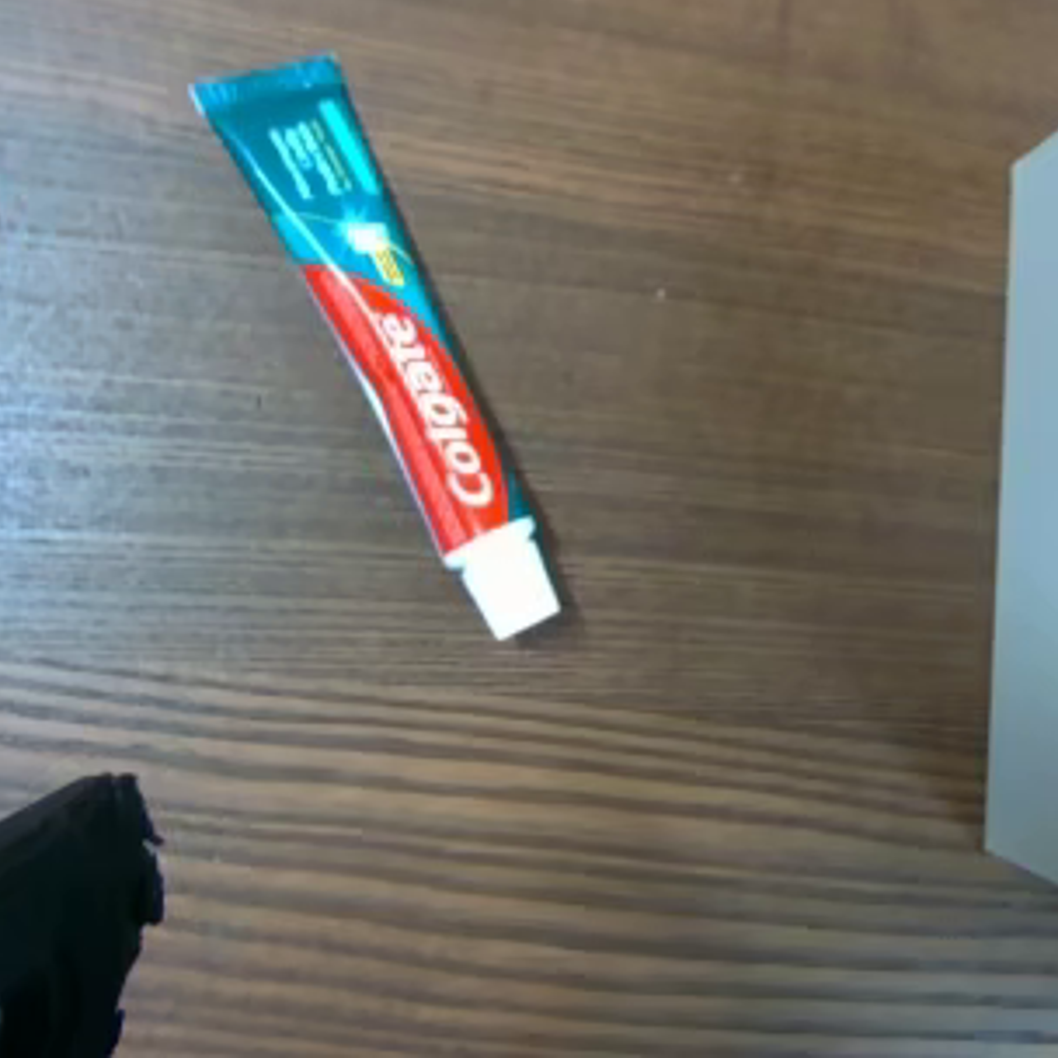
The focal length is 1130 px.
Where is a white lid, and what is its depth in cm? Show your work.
Location: (506, 572)
Opposite edges: (485, 537), (533, 625)
Apparent size = √((533 − 485)² + (625 − 537)²) = 100 px
Real size ≈ 2.3 cm
Depth = focal length × real size ÷ apparent size = 1130 × 2.3 ÷ 100 = 26.0 cm
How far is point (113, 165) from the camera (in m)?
0.262
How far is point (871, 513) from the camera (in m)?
0.291
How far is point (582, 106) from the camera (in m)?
0.290
